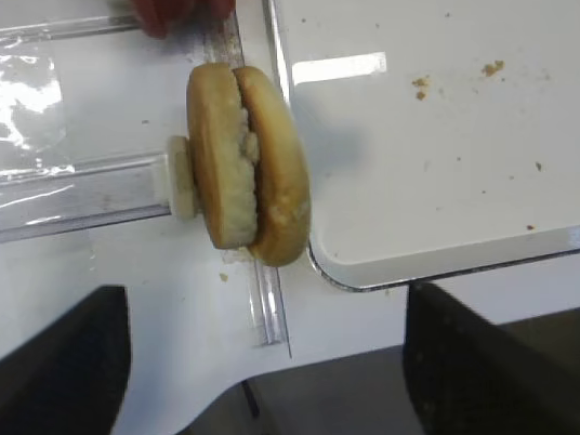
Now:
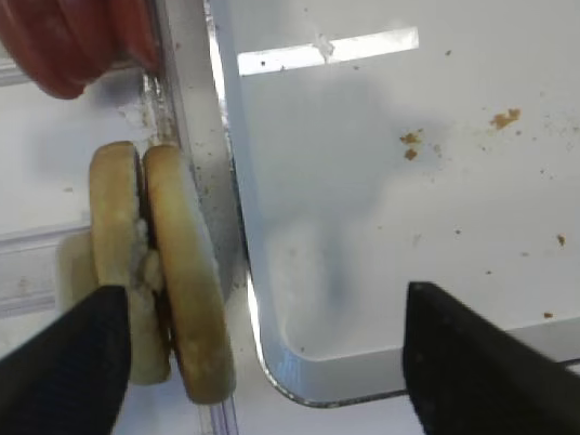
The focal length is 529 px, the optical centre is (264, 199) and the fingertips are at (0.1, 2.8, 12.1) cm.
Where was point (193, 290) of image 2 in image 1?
[287, 156]
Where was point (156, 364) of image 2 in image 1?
[252, 219]
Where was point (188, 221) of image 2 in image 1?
[282, 107]
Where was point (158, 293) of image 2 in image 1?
[255, 164]
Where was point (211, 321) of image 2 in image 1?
[301, 179]
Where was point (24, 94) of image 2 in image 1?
[109, 43]
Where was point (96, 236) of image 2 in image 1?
[212, 117]
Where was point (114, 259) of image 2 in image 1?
[227, 132]
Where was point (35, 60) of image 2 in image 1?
out of view
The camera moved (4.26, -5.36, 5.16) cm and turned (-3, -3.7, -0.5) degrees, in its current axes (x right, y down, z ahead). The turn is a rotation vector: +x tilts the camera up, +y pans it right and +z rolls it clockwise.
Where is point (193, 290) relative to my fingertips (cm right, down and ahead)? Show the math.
In image 1: (287, 156)
Lens distortion: small
With the camera's turn undone = (287, 156) rotated by (3, 3.7, 0.5) degrees = (322, 128)
Shift in y = 128 - 290 = -162 px
Pixels from centre = 128 - 199 = -71 px
Depth = (focal length * move down - pixels from centre * move ahead) / shift = (529 * (-5.36) - (-71) * 5.16) / (-162) = (-2835.44 - (-366.36)) / (-162) = -2469.08 / (-162) = 15.2 cm
Right of the camera = (x - centre x) * depth / focal length = (193 - 264) * 15.2 / 529 = -2.0 cm
Down from the camera = (y - centre y) * depth / focal length = (290 - 199) * 15.2 / 529 = 2.6 cm
From the fingertips = (right, down, depth) - fingertips = (-2.0, 2.6, 15.2) - (0.1, 2.8, 12.1) = (-2.1, -0.2, 3.1) cm
If I closed now, would that point be between the fingertips? no
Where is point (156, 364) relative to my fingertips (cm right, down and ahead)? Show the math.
In image 1: (252, 219)
Lens distortion: small
With the camera's turn undone = (252, 219) rotated by (3, 3.7, 0.5) degrees = (286, 191)
Shift in y = 191 - 364 = -173 px
Pixels from centre = 191 - 199 = -8 px
Depth = (focal length * move down - pixels from centre * move ahead) / shift = (529 * (-5.36) - (-8) * 5.16) / (-173) = (-2835.44 - (-41.28)) / (-173) = -2794.16 / (-173) = 16.2 cm
Right of the camera = (x - centre x) * depth / focal length = (156 - 264) * 16.2 / 529 = -3.3 cm
Down from the camera = (y - centre y) * depth / focal length = (364 - 199) * 16.2 / 529 = 5.1 cm
From the fingertips = (right, down, depth) - fingertips = (-3.3, 5.1, 16.2) - (0.1, 2.8, 12.1) = (-3.4, 2.3, 4.1) cm
If I closed now, would that point be between the fingertips? no
